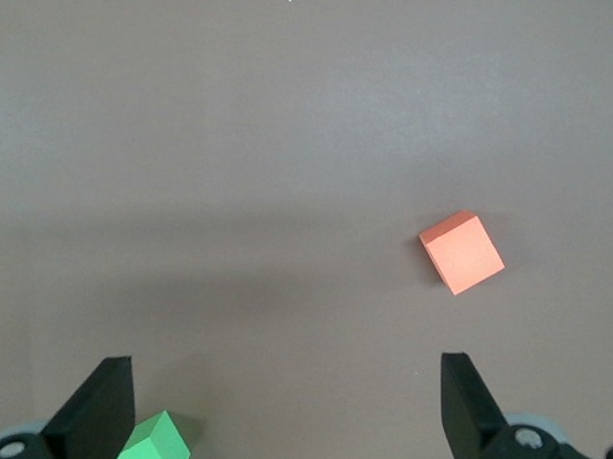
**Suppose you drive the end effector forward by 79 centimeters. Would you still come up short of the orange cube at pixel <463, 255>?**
No

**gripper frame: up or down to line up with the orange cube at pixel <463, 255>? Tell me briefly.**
You'd move down.

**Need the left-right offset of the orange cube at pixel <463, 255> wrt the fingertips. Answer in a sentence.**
The off-center distance of the orange cube at pixel <463, 255> from the gripper centerline is 16.0 centimeters right.

